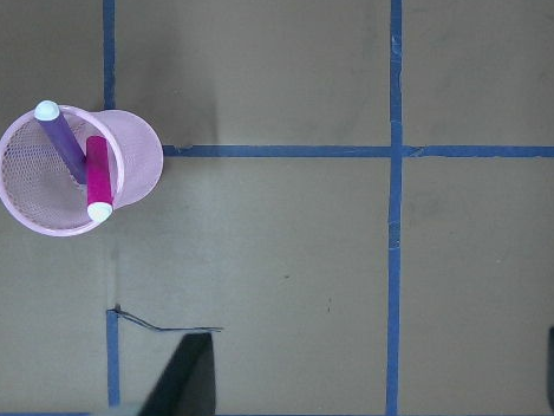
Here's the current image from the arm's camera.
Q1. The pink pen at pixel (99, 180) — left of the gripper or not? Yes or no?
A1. Yes

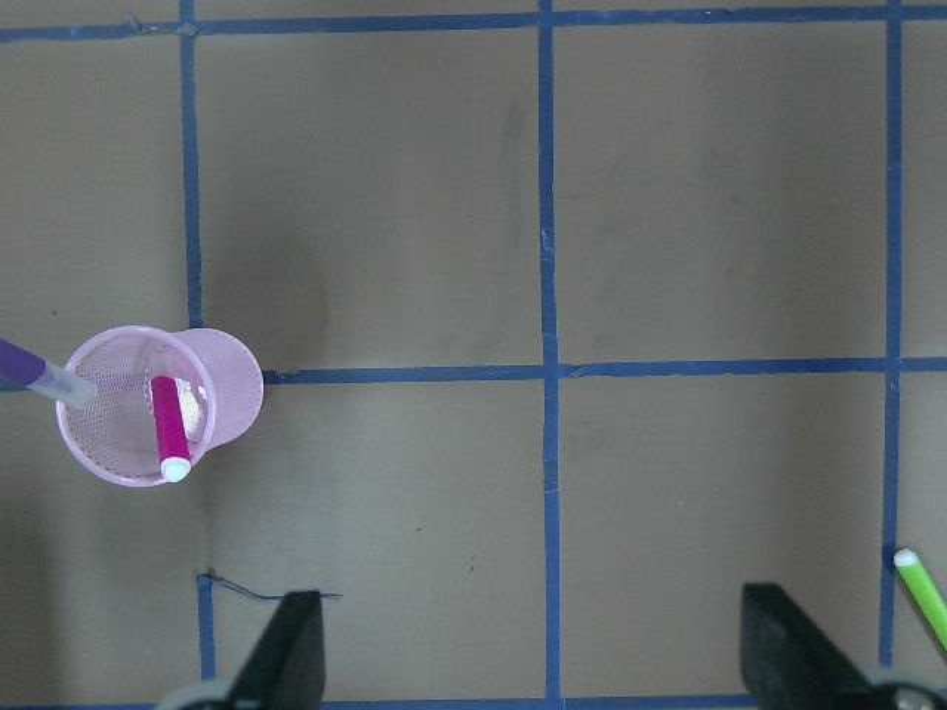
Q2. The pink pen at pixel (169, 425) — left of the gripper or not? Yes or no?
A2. Yes

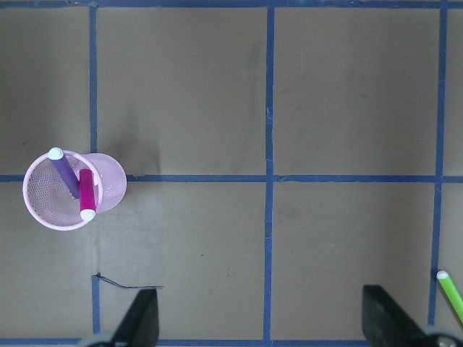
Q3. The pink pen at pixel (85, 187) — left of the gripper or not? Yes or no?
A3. Yes

